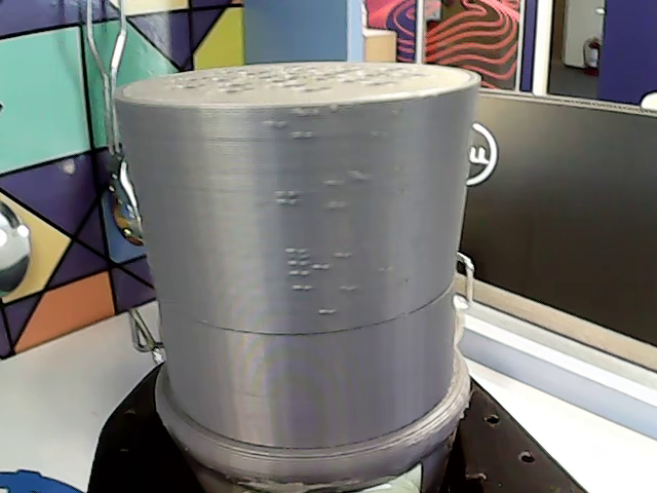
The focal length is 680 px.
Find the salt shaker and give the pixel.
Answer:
(308, 257)

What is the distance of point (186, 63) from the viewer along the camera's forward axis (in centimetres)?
28.8
